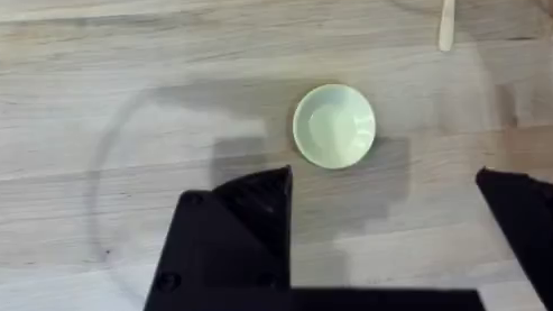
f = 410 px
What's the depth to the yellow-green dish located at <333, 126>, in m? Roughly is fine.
0.39 m
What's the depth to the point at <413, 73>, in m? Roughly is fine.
0.40 m
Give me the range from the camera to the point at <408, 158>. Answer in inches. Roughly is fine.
16 in
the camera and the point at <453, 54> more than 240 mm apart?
yes
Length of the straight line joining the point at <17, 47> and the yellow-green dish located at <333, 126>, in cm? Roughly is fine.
29 cm
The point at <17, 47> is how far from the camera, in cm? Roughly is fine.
37 cm
